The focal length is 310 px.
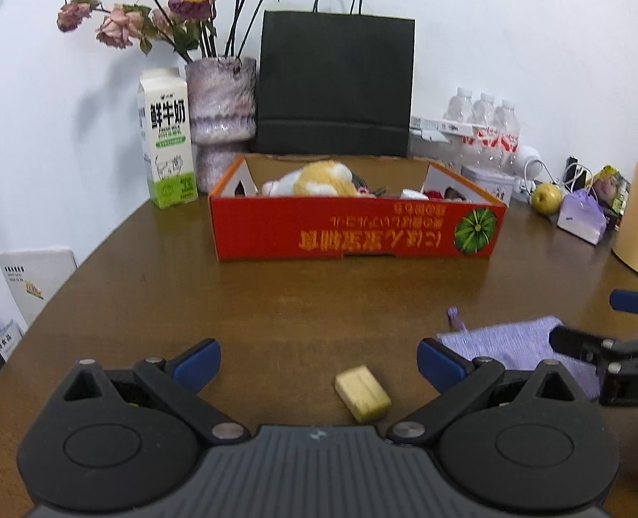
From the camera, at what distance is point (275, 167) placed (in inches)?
18.86

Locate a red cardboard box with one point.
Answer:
(354, 234)

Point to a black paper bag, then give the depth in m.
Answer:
(335,85), 0.436 m

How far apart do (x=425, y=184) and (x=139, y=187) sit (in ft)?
1.941

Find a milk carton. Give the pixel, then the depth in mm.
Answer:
[168,143], 414 mm

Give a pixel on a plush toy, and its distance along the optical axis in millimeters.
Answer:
(321, 178), 287 millimeters

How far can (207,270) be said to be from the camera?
11.67 inches

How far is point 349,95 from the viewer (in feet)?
1.459

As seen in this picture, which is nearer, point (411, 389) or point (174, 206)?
point (411, 389)

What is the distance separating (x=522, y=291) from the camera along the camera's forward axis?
27.8 centimetres

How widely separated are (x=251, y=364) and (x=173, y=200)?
366 mm

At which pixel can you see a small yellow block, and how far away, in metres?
(363, 393), 0.162 metres

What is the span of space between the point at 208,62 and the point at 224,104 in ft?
0.255

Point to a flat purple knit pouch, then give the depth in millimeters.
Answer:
[515,345], 199 millimeters

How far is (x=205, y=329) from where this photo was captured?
8.76 inches

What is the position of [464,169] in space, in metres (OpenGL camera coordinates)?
(0.286, 0.177, -0.542)

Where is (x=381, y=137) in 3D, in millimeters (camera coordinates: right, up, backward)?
(103, 201, -477)

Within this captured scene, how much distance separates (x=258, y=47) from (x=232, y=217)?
0.416 metres

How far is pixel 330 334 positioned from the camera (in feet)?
0.734

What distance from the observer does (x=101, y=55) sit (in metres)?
0.427

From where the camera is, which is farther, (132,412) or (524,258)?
(524,258)

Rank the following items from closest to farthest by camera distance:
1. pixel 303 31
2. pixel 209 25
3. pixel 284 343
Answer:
pixel 284 343, pixel 209 25, pixel 303 31

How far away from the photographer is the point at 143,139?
1.362 ft
